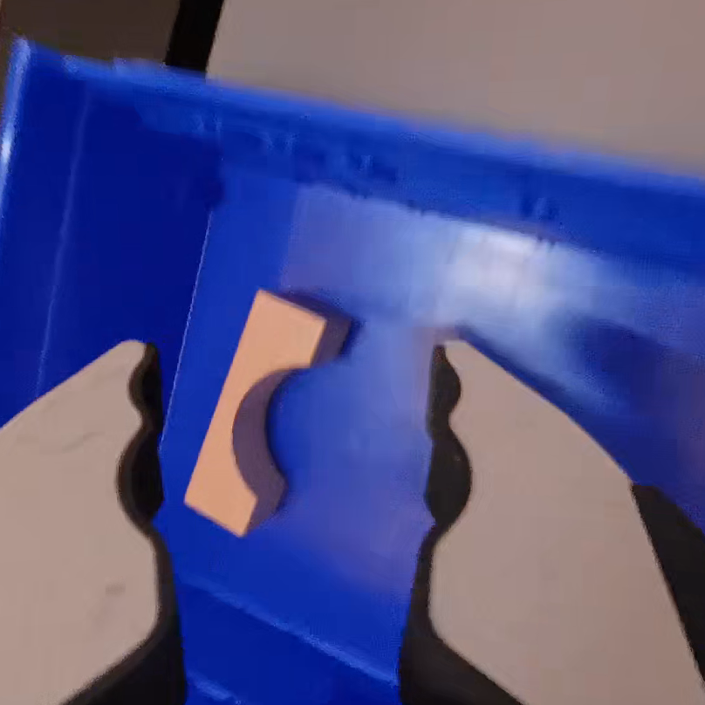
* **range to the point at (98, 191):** 23.3 centimetres
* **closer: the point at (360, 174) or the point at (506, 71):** the point at (360, 174)
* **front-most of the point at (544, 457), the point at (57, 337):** the point at (544, 457)
